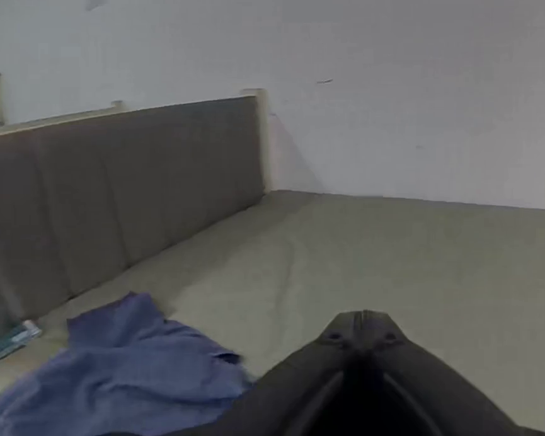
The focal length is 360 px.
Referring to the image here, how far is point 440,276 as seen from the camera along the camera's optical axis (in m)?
0.644

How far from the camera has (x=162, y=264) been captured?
33.44 inches

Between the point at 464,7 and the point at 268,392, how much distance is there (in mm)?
1103

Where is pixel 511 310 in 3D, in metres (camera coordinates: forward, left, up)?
(0.501, -0.391, -0.172)

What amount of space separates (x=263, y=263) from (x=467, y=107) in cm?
72.8

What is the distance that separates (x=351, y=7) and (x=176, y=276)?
0.927m

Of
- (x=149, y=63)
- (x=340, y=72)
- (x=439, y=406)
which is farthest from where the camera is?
(x=149, y=63)

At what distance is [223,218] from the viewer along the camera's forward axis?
110.9 centimetres

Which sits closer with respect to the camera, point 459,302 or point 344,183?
point 459,302

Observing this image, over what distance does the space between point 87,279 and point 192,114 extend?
0.511m

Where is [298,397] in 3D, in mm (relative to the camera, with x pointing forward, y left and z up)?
(74, -4, -40)

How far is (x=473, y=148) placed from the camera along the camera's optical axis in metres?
0.932

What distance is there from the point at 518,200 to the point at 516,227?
7.27 inches

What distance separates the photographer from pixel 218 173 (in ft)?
3.569

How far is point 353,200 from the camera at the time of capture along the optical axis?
3.785ft

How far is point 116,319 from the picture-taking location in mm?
588

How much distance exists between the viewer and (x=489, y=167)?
925mm

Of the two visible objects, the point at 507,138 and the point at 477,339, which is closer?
the point at 477,339

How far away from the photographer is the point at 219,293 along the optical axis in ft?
2.309

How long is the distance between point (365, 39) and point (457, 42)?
0.290m

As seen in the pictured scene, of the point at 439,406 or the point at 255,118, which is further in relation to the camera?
the point at 255,118

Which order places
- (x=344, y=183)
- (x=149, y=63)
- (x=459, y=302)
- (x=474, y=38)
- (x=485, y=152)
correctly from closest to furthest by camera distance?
(x=459, y=302)
(x=474, y=38)
(x=485, y=152)
(x=344, y=183)
(x=149, y=63)

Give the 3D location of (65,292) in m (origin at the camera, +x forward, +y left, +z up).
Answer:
(0.700, 0.450, -0.168)
